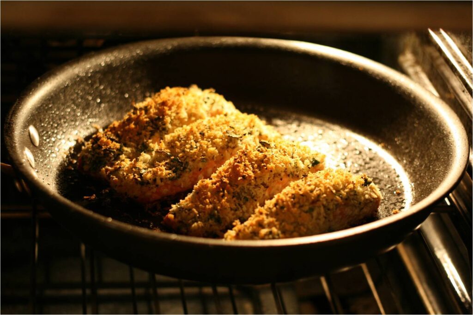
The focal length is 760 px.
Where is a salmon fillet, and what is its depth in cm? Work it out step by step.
Position in the image: (185, 157)
Edge pixels: (113, 188), (263, 122)
Size in the image = sqrt((263 - 113)^2 + (188 - 122)^2) = 164 px
Real size: about 10.0 cm
Depth = focal length * real size / size in the image = 760 * 10.0 / 164 = 46.3 cm
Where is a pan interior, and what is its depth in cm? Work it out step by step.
Position in the image: (257, 87)
Edge pixels: (29, 91), (450, 127)
Size in the image = sqrt((450 - 29)^2 + (127 - 91)^2) = 423 px
Real size: about 29.5 cm
Depth = focal length * real size / size in the image = 760 * 29.5 / 423 = 53.0 cm
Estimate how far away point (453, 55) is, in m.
0.475
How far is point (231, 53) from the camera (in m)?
0.568
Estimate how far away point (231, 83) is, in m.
0.570
